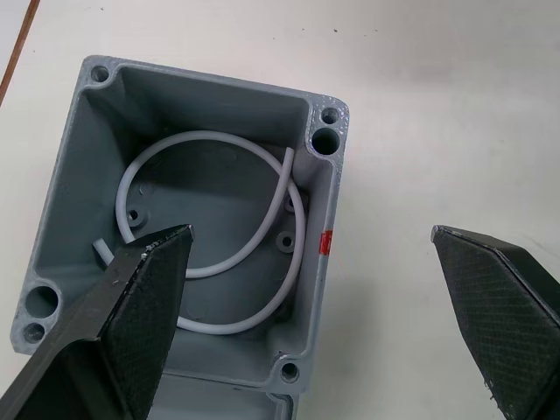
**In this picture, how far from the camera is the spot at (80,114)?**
The camera is 9.8 cm from the spot at (80,114).

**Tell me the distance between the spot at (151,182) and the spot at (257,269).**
Best guess: 5.2 cm.

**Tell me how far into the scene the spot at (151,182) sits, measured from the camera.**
I'd estimate 13.1 cm.

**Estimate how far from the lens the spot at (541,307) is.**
About 6.1 cm.

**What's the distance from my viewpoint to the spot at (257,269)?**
Roughly 12.8 cm from the viewpoint.

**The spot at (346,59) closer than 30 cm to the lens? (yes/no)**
yes

